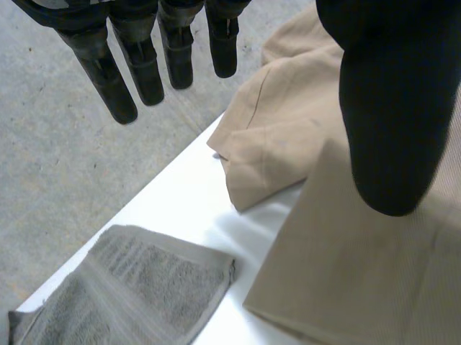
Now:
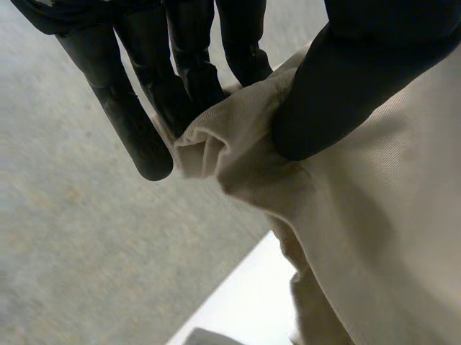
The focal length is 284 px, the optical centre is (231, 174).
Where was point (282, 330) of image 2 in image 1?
[195, 208]
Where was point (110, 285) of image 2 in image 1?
[0, 175]
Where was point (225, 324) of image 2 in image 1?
[141, 216]
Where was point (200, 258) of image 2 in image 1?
[123, 149]
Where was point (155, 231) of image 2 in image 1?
[59, 111]
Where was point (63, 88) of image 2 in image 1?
out of view
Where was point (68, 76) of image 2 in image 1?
out of view
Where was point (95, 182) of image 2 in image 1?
out of view
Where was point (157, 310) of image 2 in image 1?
[69, 208]
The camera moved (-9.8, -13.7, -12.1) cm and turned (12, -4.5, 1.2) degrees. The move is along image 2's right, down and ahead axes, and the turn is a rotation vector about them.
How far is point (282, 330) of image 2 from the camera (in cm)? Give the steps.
Same point in image 1: (195, 208)
Lens distortion: small
Without the rotation = (195, 208) rotated by (-12, 4.5, -1.2) degrees = (218, 271)
Shift in x = 218 - 282 = -64 px
Pixels from centre = 218 - 231 = -13 px
Depth = (focal length · move right - pixels from centre · move ahead) / shift = (284 · (-9.8) - (-13) · (-12.1)) / (-64) = (-2783.2 - 157.3) / (-64) = -2940.5 / (-64) = 45.9 cm
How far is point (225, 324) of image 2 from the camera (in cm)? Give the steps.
Same point in image 1: (141, 216)
Lens distortion: small
Without the rotation = (141, 216) rotated by (-12, 4.5, -1.2) degrees = (162, 280)
Shift in x = 162 - 225 = -63 px
Pixels from centre = 162 - 231 = -69 px
Depth = (focal length · move right - pixels from centre · move ahead) / shift = (284 · (-9.8) - (-69) · (-12.1)) / (-63) = (-2783.2 - 834.9) / (-63) = -3618.1 / (-63) = 57.4 cm
